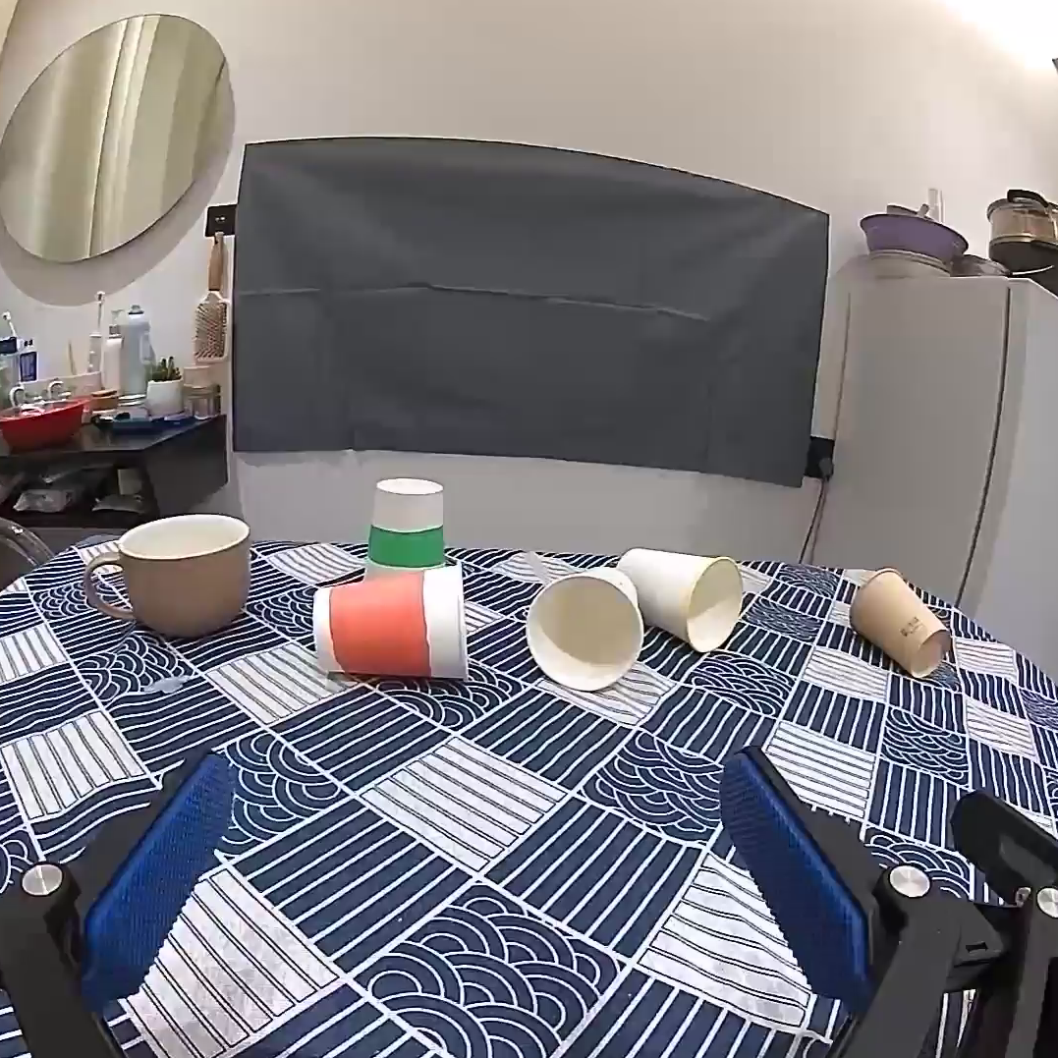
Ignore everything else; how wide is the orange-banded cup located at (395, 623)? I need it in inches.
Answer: 2.4 inches
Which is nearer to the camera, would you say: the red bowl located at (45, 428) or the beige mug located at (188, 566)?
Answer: the beige mug
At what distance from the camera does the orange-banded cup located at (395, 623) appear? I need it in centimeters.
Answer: 34.8 centimeters
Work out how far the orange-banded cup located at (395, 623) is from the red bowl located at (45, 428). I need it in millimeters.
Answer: 835 millimeters
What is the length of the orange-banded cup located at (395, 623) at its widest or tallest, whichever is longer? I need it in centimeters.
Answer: 9.0 centimeters
